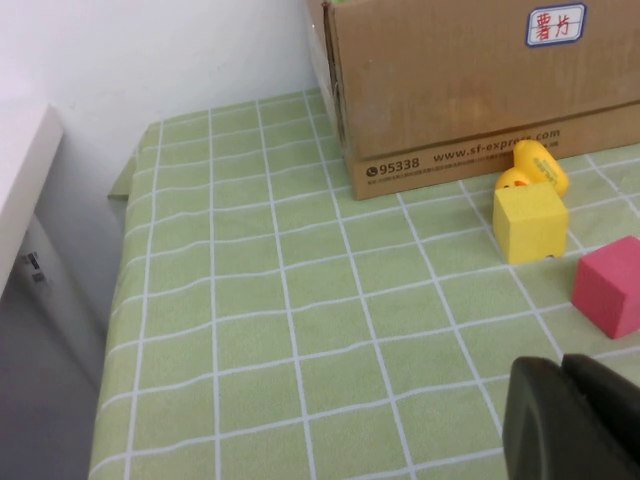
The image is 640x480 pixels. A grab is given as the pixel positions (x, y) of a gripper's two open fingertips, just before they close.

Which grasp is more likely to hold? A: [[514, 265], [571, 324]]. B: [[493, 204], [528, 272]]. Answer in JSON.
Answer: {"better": "B", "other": "misses"}

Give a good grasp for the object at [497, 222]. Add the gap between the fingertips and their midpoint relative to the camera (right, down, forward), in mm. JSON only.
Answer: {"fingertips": [[481, 239], [570, 229]], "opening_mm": 59, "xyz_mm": [143, -9, 414]}

